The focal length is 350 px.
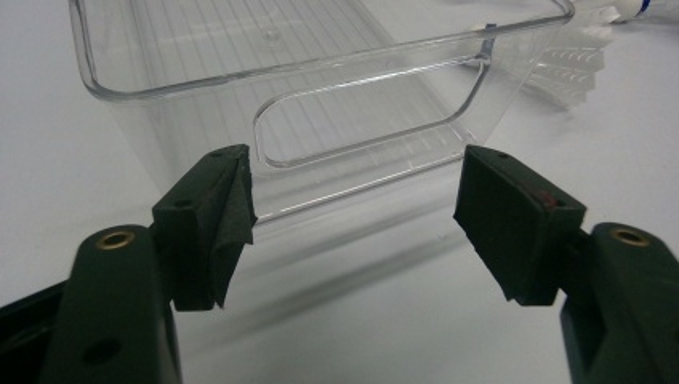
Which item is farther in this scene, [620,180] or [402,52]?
[620,180]

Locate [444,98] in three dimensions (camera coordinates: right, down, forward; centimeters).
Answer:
(6.4, -5.8, 21.3)

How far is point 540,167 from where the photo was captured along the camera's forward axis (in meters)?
0.19

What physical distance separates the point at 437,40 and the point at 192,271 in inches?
3.73

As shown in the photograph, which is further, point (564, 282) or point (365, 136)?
point (365, 136)

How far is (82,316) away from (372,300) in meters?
0.10

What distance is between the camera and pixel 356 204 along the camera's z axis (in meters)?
0.17

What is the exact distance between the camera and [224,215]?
87 mm

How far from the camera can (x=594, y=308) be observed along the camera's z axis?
6.8cm

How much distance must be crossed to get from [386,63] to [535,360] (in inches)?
4.93

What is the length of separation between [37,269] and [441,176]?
0.18 meters

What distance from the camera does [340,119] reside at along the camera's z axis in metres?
0.19

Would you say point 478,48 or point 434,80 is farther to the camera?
point 434,80

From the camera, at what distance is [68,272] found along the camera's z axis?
0.13m

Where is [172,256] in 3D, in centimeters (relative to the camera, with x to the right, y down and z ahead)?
(-3.6, 1.4, 7.4)

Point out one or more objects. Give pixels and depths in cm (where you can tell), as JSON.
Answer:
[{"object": "shuttlecock", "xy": [578, 68], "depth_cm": 18.6}, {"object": "clear plastic bin", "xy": [321, 120]}]

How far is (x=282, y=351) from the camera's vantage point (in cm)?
12.7

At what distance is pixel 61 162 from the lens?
161 millimetres
